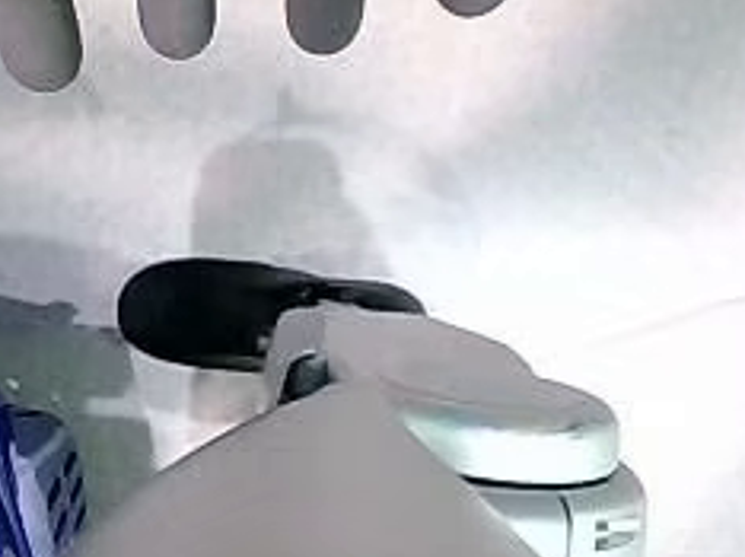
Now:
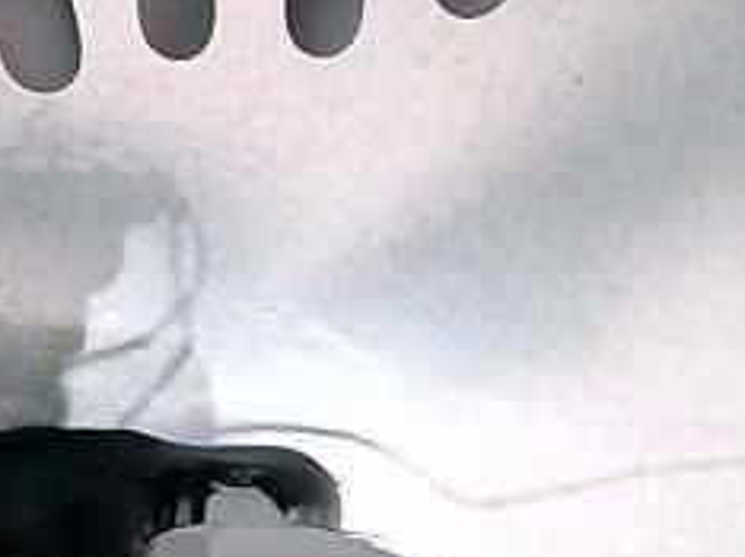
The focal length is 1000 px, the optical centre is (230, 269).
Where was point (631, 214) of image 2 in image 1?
[692, 65]
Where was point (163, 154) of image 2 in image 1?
[272, 54]
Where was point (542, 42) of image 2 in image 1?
out of view
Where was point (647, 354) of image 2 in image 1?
[710, 189]
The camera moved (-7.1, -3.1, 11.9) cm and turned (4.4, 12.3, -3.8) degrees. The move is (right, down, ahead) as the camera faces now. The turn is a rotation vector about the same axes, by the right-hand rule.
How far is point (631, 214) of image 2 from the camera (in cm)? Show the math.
Match in image 1: (692, 65)
Lens distortion: small
Corrected for the turn = (692, 65) rotated by (-4.4, -12.3, 3.8) degrees = (457, 177)
Shift in x = 457 - 631 = -174 px
Pixels from centre = 457 - 230 = 227 px
Depth = (focal length × move right - pixels from centre × move ahead) / shift = (1000 × (-7.1) - 227 × 11.9) / (-174) = (-7100 - 2701.3) / (-174) = -9801.3 / (-174) = 56.3 cm
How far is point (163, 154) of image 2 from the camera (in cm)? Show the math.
Match in image 1: (272, 54)
Lens distortion: small
Corrected for the turn = (272, 54) rotated by (-4.4, -12.3, 3.8) degrees = (68, 127)
Shift in x = 68 - 163 = -95 px
Pixels from centre = 68 - 230 = -162 px
Depth = (focal length × move right - pixels from centre × move ahead) / shift = (1000 × (-7.1) - (-162) × 11.9) / (-95) = (-7100 - (-1927.8)) / (-95) = -5172.2 / (-95) = 54.4 cm
